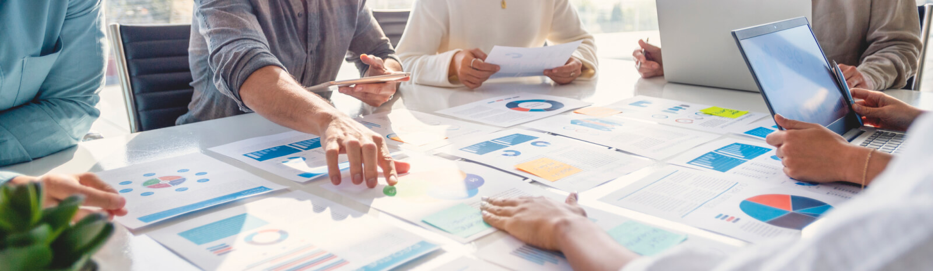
How far is point (25, 210) from where the picture was taken, in m? Return JSON.

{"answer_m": 0.404}

Tell me how far into the scene the document with pie chart near (725, 203) sits, measured from the camera. [m] Return JSON.

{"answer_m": 0.692}

Measure the straight-line distance from the document with pie chart near (725, 203) to the teal sticky note near (645, 238). [m] Return JSON.

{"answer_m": 0.131}

